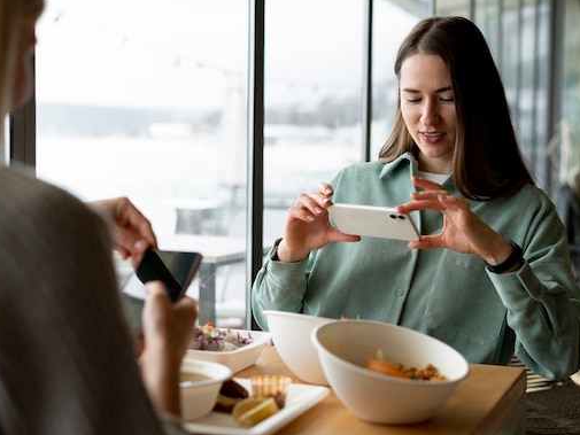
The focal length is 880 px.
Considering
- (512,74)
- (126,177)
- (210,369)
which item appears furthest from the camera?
(512,74)

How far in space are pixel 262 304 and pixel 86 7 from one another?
77 cm

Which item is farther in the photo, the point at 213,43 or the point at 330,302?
the point at 213,43

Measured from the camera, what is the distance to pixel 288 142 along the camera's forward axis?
2971mm

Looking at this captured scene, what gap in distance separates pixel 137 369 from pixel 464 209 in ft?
3.13

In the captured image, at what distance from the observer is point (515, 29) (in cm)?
660

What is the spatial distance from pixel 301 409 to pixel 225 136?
1.43 meters

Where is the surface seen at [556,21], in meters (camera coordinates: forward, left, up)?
(8.36, -2.54, 1.87)

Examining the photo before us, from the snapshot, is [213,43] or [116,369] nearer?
[116,369]

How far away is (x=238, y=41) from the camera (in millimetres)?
2626

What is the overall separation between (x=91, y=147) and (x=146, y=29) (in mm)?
376

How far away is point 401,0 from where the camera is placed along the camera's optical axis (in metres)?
4.08

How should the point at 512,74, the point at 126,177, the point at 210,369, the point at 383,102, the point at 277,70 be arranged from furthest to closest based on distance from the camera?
1. the point at 512,74
2. the point at 383,102
3. the point at 277,70
4. the point at 126,177
5. the point at 210,369

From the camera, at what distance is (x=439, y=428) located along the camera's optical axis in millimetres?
1277

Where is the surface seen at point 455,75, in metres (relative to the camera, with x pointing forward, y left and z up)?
(1.87, -0.35, 0.30)

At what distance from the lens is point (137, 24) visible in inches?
86.7

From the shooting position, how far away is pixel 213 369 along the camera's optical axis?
134 cm

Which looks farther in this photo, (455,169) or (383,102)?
(383,102)

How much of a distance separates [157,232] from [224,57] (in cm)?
58

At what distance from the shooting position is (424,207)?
164 cm

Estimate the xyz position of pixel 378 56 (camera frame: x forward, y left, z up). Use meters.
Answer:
(3.79, -0.38, 0.69)

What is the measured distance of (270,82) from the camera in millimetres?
2806

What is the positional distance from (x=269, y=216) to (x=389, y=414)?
167 cm
